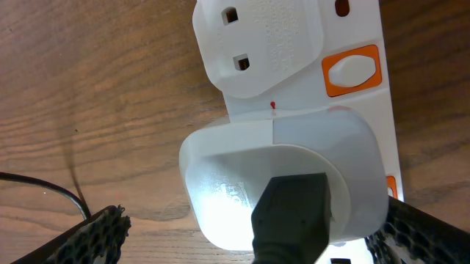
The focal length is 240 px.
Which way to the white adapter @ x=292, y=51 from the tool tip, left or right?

Right.

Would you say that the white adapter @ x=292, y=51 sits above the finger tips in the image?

Yes.

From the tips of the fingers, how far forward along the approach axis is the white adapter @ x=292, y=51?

Roughly 0.8 inches.

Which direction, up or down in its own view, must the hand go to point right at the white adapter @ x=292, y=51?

Up.

